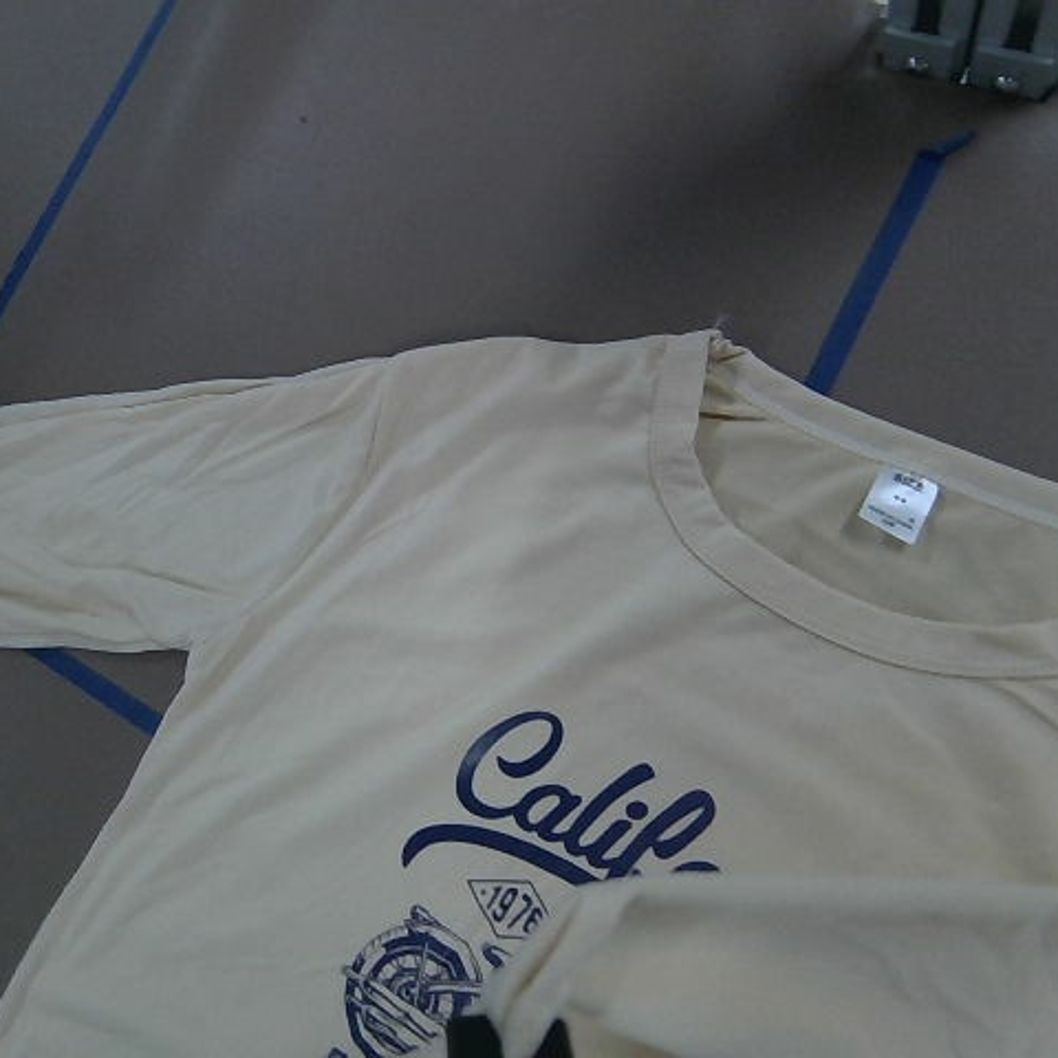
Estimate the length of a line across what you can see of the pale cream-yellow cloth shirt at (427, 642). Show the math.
Actual span ≈ 26.0 cm
Opposite edges: (387, 358), (478, 999)
Apparent span = √((478 - 387)² + (999 - 358)²) = 647 px
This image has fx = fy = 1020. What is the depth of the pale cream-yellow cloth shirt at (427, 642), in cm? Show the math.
Depth = focal length · actual span / apparent span = 1020 · 26.0 / 647 = 41.0 cm
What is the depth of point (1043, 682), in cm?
33.4
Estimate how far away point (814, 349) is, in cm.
38.8
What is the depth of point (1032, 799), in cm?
32.5
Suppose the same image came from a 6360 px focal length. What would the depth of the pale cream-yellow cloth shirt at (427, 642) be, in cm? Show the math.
Depth = focal length · actual span / apparent span = 6360 · 26.0 / 647 = 255.6 cm
